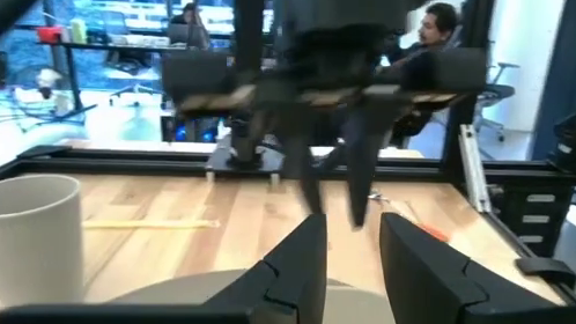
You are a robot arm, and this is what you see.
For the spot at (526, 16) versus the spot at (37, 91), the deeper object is the spot at (37, 91).
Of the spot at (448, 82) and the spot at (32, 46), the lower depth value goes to the spot at (448, 82).
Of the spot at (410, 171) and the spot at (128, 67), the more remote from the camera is the spot at (128, 67).
